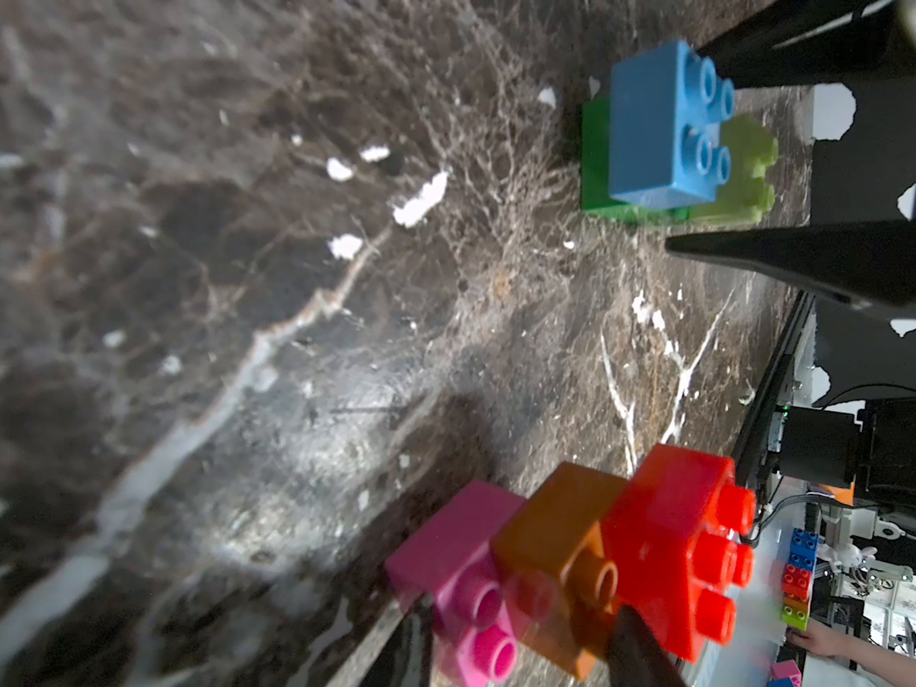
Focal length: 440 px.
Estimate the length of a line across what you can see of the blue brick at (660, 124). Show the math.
Physical size ≈ 3.1 cm
Edge pixels: (610, 124), (719, 125)
Size in the image = √((719 − 610)² + (125 − 124)²) = 109 px
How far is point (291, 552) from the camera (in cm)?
8.4
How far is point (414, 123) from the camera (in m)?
0.10
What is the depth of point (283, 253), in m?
0.08
